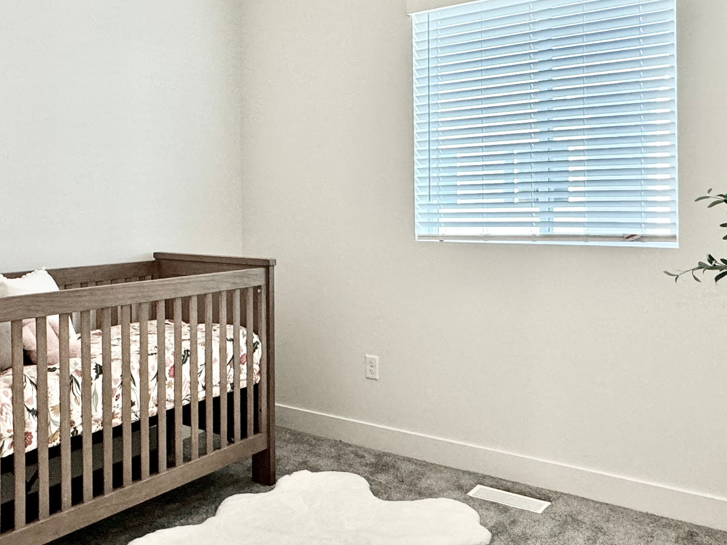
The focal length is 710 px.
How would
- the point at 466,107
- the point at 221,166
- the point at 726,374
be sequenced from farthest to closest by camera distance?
1. the point at 221,166
2. the point at 466,107
3. the point at 726,374

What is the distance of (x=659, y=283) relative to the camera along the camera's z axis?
2.56 metres

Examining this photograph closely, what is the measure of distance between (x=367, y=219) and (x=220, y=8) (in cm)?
136

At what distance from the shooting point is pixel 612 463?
8.92 ft

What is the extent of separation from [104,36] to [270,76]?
857mm

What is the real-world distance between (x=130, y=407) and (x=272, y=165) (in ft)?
5.38

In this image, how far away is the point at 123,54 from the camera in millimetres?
3092

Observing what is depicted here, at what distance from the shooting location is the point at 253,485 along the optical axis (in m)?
2.90

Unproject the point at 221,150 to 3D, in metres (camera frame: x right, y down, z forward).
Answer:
(-0.73, -0.63, 3.61)

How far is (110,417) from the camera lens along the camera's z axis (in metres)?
2.24

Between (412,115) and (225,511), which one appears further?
(412,115)

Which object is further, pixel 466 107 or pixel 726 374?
pixel 466 107

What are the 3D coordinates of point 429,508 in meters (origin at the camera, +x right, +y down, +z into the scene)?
(0.23, 0.83, 2.61)

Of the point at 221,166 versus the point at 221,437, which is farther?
the point at 221,166

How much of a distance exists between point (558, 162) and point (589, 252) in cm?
36

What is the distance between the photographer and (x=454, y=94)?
117 inches

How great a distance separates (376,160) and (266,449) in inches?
52.8

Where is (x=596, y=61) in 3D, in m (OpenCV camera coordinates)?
(0.86, -0.78, 2.60)

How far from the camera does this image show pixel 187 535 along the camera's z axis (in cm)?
239

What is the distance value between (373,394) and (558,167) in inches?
52.8

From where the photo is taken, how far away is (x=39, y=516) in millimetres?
2105

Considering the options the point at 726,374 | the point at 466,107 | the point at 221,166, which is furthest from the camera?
the point at 221,166

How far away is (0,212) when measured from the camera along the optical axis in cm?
266
